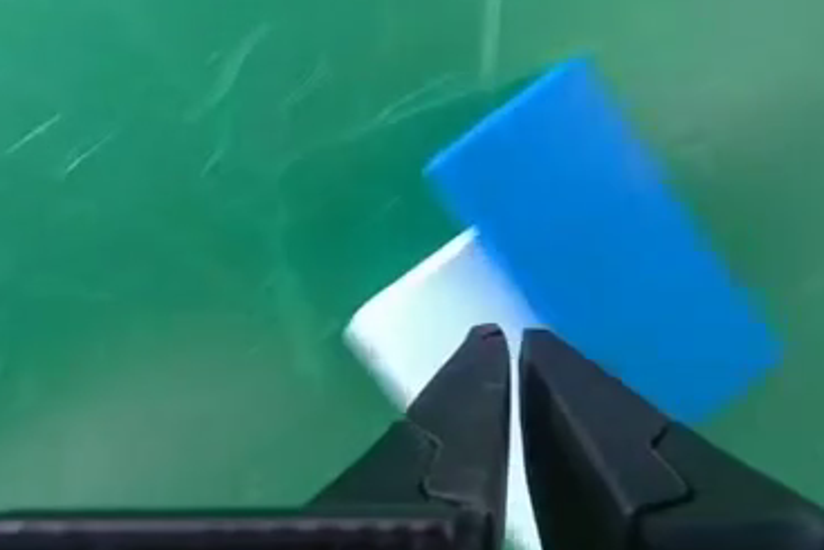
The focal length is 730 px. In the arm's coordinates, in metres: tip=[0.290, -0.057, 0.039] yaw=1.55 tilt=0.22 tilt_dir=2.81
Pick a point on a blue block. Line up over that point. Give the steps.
Blue block: at (548, 178)
Going straight down, the gripper lands at: (485, 297)
Gap right in the image ≈ 0.006 m
Gap up in the image ≈ 0.027 m
Image right, in the arm's axes = (cos(yaw), sin(yaw)) = (cos(1.55), sin(1.55)) = (0.021, 1.000)
Image up, in the arm's axes = (-sin(yaw), cos(yaw)) = (-1.000, 0.021)
Move = gap right · image right + gap up · image up = 0.006 · (0.021, 1.000) + 0.027 · (-1.000, 0.021) = (-0.027, 0.007) m
Target = tip + move = (0.290, -0.057) + (-0.027, 0.007) = (0.263, -0.050) m
Length of the move = √((-0.027)² + 0.007²) = 0.028 m
Lined up already (within 0.02 m)? 0.028 ≥ 0.02, so no
